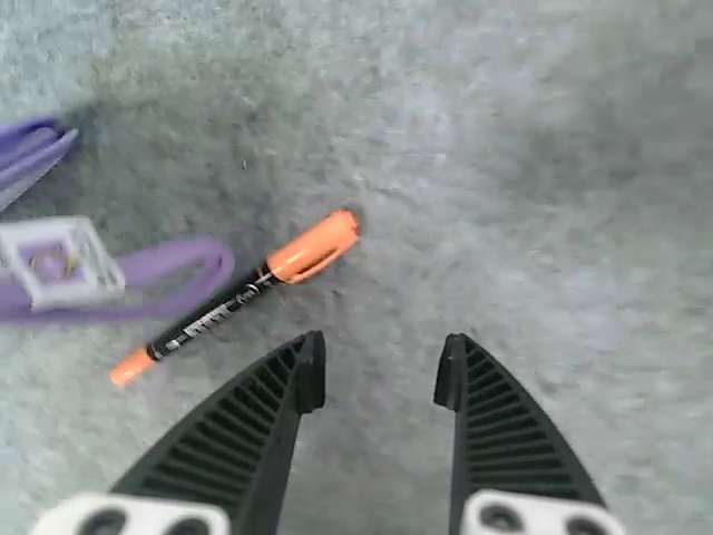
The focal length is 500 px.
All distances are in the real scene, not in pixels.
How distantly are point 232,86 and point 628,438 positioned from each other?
0.218 m

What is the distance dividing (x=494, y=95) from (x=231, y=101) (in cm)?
11.1

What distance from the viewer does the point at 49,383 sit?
0.833ft

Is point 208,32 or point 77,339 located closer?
point 208,32

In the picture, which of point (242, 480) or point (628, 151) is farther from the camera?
point (628, 151)

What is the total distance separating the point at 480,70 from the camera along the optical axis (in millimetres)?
197

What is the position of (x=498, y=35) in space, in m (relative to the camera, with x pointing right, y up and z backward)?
(0.050, 0.090, -0.194)

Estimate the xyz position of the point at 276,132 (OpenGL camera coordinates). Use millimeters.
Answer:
(-39, 59, -216)

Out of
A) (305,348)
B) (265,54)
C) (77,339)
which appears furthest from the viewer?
(77,339)

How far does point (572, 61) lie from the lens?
0.190 m

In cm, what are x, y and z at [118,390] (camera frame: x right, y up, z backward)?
(-12.1, -6.0, -24.6)

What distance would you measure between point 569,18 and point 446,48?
4.6 cm

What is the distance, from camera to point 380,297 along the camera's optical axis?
21.4 centimetres

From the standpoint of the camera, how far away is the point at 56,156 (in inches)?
9.43

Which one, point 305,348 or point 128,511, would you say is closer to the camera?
point 128,511

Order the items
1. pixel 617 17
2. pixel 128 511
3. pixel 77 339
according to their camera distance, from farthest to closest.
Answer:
1. pixel 77 339
2. pixel 617 17
3. pixel 128 511

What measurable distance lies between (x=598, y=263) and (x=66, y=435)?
26.4 cm

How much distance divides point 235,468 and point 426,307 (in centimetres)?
13.4

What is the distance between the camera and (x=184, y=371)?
23.7cm

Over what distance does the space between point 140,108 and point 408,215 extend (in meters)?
0.131

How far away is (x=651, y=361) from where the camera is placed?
7.65 inches

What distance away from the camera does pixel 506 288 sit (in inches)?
7.98

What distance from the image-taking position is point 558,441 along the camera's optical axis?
0.302 feet
